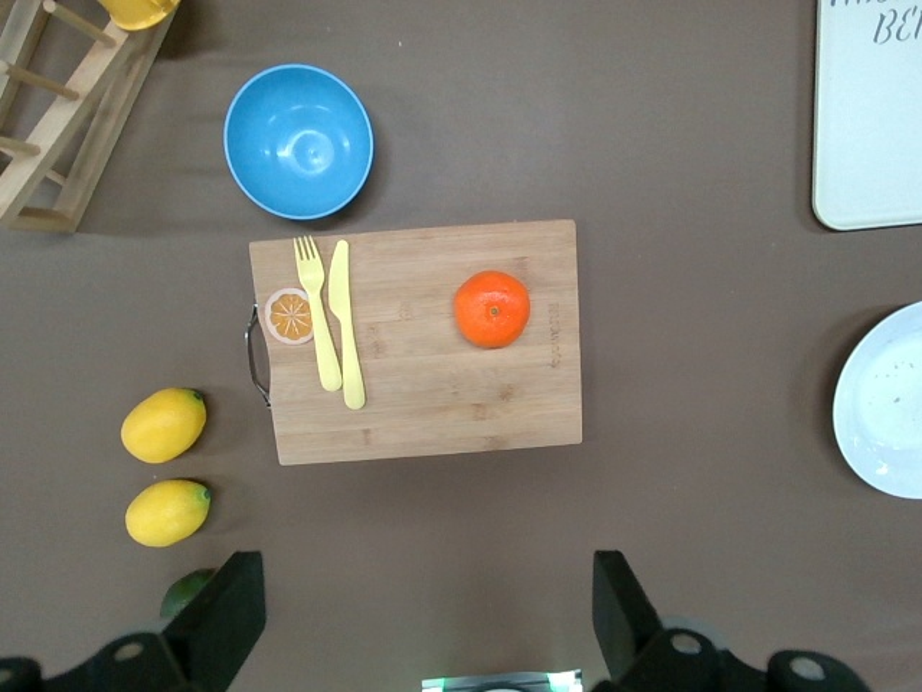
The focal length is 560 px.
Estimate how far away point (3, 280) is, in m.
0.568
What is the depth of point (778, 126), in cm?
56.6
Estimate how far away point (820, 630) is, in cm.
67.0
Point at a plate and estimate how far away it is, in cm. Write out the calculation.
Location: (879, 389)
Endpoints: (877, 326), (877, 488)
Size in the image = 488 − 326 = 162 px
Real size ≈ 18.2 cm
Distance = focal length × real size / size in the image = 560 × 18.2 / 162 = 62.9 cm
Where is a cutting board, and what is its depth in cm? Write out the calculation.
Location: (447, 395)
Endpoints: (268, 351), (577, 333)
Size in the image = √((577 − 268)² + (351 − 333)²) = 310 px
Real size ≈ 32.2 cm
Distance = focal length × real size / size in the image = 560 × 32.2 / 310 = 58.2 cm
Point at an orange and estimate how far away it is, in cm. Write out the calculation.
Location: (491, 302)
Endpoints: (491, 270), (491, 348)
Size in the image = 348 − 270 = 78 px
Real size ≈ 7.4 cm
Distance = focal length × real size / size in the image = 560 × 7.4 / 78 = 53.1 cm
